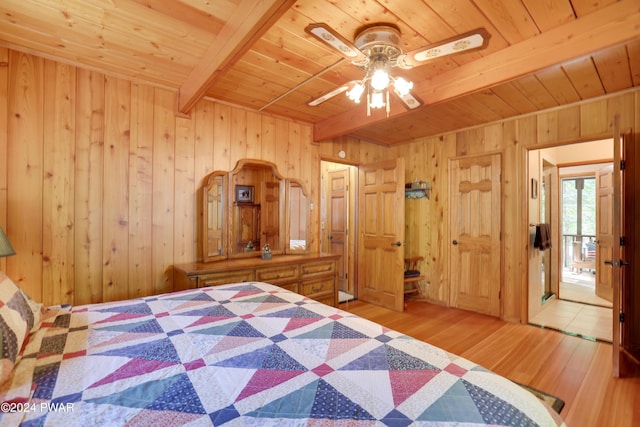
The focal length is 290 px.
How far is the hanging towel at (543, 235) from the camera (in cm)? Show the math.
Endpoints: (542, 223), (542, 250)
Real span ≈ 34.8 cm
Apparent span = 250 - 223 = 27 px
Distance from the camera = focal length · real span / apparent span = 290 · 34.8 / 27 = 373.8 cm
